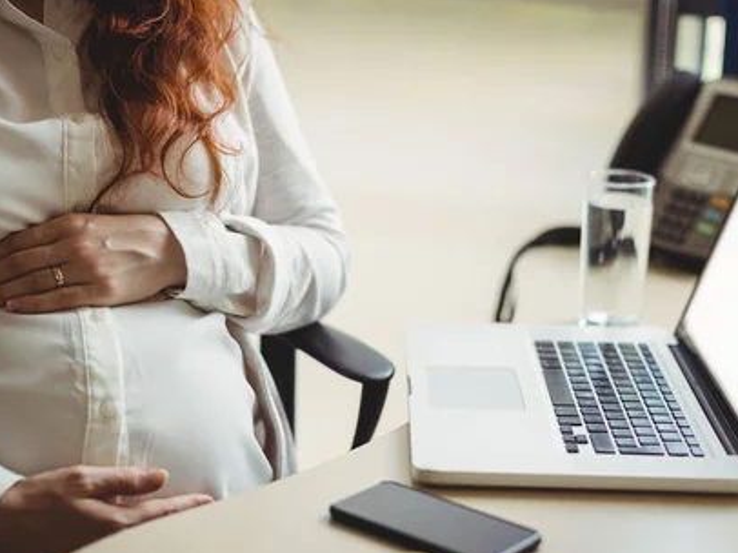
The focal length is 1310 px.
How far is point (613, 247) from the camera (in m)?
1.646
